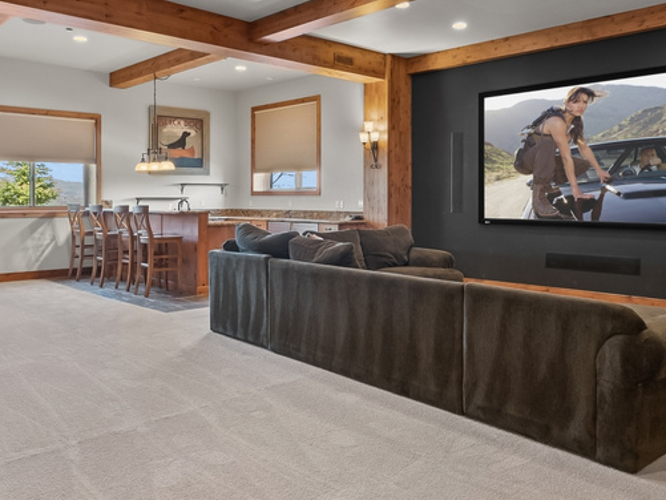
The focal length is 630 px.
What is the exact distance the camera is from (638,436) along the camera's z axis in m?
2.54

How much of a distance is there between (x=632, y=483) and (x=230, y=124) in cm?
921

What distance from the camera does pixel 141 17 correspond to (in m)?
5.61

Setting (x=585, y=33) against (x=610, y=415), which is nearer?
(x=610, y=415)

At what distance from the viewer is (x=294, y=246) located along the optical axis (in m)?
4.41

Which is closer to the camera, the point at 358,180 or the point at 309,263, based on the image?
the point at 309,263

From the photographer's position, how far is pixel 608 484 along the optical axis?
2.46m

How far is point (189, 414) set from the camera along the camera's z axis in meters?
3.24

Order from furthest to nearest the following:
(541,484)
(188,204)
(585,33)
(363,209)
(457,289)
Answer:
1. (188,204)
2. (363,209)
3. (585,33)
4. (457,289)
5. (541,484)

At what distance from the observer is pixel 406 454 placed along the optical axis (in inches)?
108

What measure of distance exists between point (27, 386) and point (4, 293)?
4211mm

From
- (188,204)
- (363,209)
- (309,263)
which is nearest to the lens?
(309,263)

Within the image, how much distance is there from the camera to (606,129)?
6362 mm

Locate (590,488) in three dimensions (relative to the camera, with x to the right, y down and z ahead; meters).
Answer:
(0.98, 0.90, 2.43)

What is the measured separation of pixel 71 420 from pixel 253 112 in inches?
308

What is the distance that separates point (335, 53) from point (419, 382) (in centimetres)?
497

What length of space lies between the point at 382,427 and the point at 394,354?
1.77 feet

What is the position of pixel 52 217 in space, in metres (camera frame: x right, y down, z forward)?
(-3.95, -0.48, 8.89)

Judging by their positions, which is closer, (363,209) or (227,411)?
(227,411)

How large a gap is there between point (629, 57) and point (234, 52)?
4040 mm

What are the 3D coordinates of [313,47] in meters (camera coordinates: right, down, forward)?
(-0.22, -2.30, 6.97)

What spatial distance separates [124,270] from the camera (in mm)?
8512

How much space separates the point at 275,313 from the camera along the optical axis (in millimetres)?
4410
